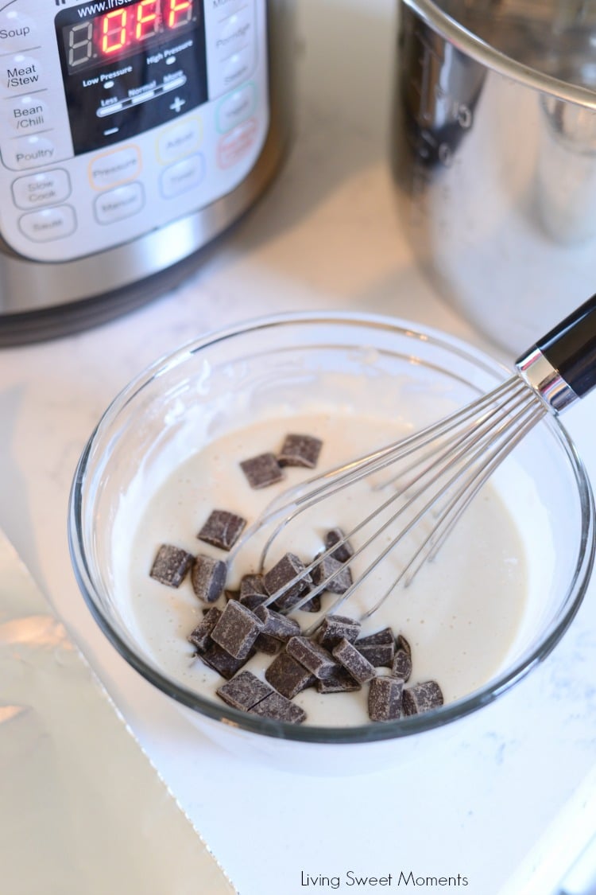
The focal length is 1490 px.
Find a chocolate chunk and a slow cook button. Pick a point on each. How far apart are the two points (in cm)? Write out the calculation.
Chocolate chunk: pixel (237, 629), depth ≈ 49.2 cm
Slow cook button: pixel (41, 188), depth ≈ 53.5 cm
Offset across the image ≈ 16.9 cm
Depth offset = 53.5 - 49.2 = 4.3 cm
Distance = √(offset across the image² + depth offset²) = √(16.9² + 4.3²) = 17.4 cm
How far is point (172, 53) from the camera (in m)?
0.53
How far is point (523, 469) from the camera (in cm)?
55.5
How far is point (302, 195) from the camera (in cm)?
68.2
